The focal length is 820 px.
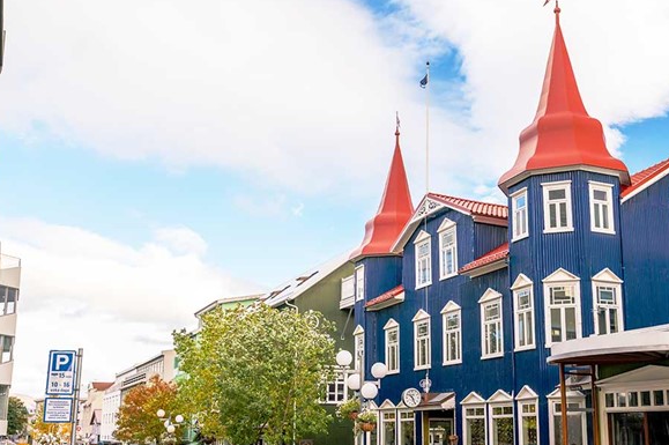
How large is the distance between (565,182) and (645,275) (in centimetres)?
368

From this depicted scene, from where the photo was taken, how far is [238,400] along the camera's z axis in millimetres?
31307

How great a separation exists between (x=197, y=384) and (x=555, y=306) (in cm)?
2337

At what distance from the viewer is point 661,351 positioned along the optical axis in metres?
15.8

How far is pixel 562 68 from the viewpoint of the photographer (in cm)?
2601

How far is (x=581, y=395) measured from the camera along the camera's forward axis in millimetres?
21893

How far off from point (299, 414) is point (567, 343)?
15978mm

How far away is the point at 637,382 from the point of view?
692 inches

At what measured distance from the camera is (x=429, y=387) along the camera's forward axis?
29.2 meters

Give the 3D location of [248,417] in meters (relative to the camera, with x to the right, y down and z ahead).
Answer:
(-3.24, 7.47, 31.45)

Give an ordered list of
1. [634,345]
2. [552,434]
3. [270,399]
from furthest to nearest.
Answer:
[270,399], [552,434], [634,345]

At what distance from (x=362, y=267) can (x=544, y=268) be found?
43.4 feet

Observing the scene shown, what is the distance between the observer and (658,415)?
17322mm

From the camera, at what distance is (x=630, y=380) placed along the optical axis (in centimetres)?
1769

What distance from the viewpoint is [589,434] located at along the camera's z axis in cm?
2168

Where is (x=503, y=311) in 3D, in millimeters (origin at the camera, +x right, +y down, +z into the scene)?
(5339, 2817, 25422)

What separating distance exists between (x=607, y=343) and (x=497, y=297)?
32.1 ft

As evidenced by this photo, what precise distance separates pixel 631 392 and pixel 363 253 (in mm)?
18854

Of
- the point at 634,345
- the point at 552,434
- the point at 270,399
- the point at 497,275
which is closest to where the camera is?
the point at 634,345

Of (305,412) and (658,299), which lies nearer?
(658,299)

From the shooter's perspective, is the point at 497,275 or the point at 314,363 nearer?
the point at 497,275

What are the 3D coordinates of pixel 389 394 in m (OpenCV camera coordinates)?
(2.20, 6.83, 32.10)
